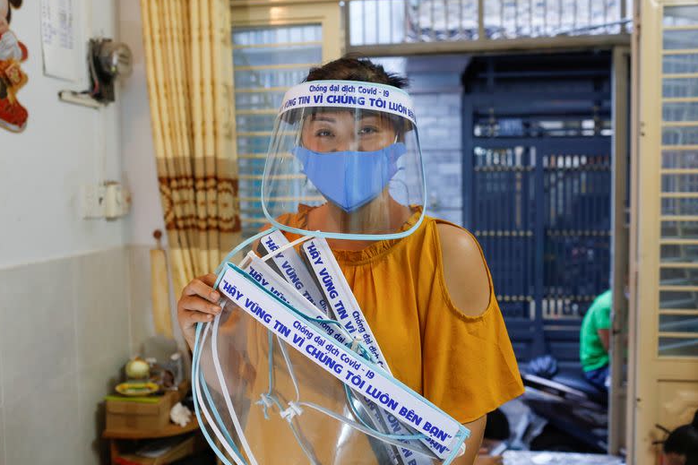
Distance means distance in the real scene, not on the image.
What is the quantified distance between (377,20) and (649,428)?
2.63m

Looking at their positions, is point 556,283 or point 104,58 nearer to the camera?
point 104,58

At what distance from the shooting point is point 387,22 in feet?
12.3

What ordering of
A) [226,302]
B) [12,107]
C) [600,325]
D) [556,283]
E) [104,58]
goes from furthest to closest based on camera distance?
1. [556,283]
2. [600,325]
3. [104,58]
4. [12,107]
5. [226,302]

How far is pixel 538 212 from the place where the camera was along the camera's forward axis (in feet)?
16.3

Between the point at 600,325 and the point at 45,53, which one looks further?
the point at 600,325

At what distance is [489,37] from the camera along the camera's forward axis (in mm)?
4404

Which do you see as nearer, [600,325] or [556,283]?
[600,325]

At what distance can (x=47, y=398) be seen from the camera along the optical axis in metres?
1.95

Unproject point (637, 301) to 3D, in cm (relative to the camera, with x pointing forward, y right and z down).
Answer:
(241, 116, 28)

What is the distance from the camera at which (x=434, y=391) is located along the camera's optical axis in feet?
2.89

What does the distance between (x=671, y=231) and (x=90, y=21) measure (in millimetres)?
2372

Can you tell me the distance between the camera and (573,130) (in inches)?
201

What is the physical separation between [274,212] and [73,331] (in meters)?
1.45

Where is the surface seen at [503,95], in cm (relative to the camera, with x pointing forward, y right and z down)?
(516, 133, -118)

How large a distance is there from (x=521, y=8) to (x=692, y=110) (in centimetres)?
246

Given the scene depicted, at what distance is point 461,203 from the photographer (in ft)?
16.9

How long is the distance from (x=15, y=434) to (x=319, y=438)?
1.42m

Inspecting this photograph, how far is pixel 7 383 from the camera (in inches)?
68.9

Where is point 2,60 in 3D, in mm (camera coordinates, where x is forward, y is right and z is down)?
(1722, -995, -494)

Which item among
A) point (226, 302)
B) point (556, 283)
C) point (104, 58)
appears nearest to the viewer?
point (226, 302)

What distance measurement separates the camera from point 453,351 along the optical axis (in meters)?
0.88

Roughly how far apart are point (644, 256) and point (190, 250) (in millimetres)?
1799
